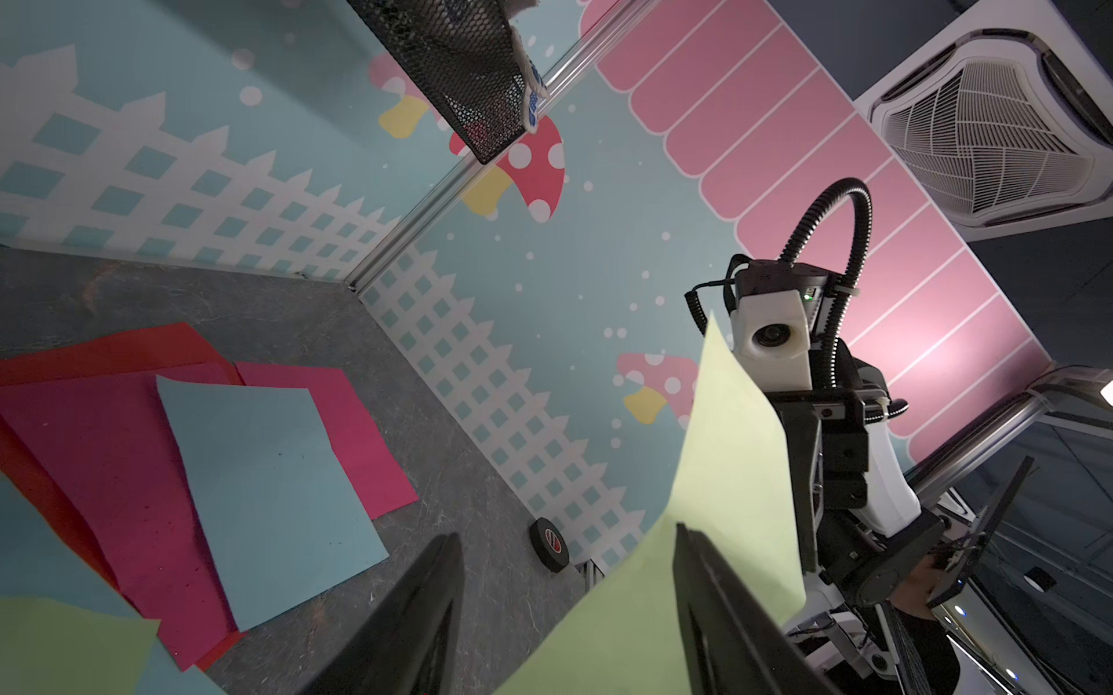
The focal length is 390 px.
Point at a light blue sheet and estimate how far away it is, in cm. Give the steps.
Location: (291, 537)
Edge pixels: (213, 385), (315, 595)
Span in the image = sqrt((315 - 213)**2 + (595 - 385)**2) = 233 px
Real span ~ 20.8 cm
Distance = focal length * real span / span in the image = 390 * 20.8 / 233 = 34.8 cm
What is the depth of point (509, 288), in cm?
80.0
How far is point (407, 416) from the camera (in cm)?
61.4
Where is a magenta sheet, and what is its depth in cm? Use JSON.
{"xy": [171, 582], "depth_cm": 25.5}
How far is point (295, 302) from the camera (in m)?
0.570
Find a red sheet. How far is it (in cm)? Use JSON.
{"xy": [168, 346], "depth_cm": 36.3}
